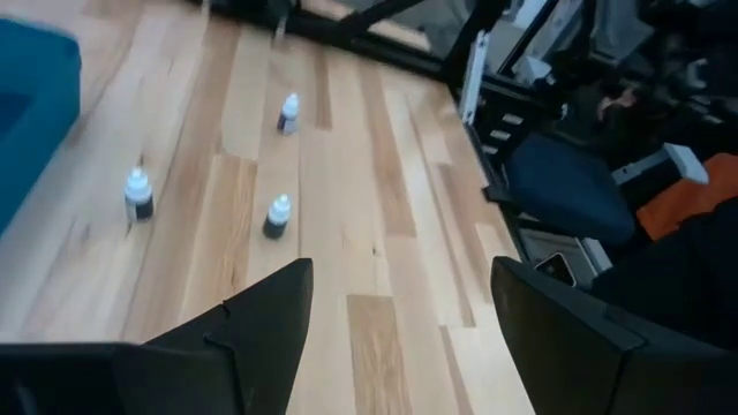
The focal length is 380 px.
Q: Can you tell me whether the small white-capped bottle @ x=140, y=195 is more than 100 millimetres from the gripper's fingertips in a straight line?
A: yes
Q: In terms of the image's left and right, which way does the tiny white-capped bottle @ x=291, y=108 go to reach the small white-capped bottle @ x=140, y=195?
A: left
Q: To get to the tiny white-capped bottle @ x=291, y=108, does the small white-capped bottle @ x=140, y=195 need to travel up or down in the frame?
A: up
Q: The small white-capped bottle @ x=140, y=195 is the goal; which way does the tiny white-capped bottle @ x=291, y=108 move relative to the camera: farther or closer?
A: closer
